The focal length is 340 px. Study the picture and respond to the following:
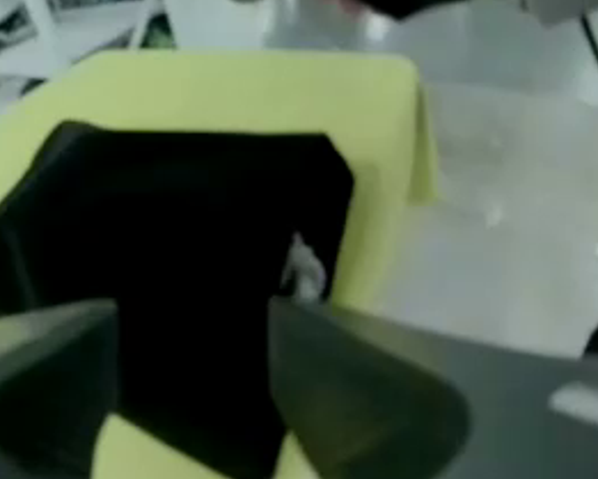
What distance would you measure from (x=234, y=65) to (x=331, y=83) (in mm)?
149

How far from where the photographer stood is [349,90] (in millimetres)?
375

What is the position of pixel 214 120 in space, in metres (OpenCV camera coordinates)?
(-0.090, -0.130, 0.356)

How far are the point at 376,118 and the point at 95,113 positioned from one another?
1.179ft

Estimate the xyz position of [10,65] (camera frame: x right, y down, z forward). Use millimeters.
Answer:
(-970, -551, 791)

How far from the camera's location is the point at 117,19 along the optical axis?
92.5 centimetres

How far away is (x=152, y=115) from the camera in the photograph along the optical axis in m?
0.370

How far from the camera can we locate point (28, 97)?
1.435 ft

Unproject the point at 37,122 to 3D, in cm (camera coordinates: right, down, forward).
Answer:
(-37.2, -15.2, 38.0)

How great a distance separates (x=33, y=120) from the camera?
1.266 ft

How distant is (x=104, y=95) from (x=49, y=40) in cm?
47.7

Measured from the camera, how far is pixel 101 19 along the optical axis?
0.948 metres

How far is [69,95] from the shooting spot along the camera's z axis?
1.408ft

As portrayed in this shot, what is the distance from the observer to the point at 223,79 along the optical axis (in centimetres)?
41.3

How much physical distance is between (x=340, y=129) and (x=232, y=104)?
0.132 metres

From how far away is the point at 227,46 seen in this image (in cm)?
103.8

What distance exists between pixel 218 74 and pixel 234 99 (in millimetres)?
77

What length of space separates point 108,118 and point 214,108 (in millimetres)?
147
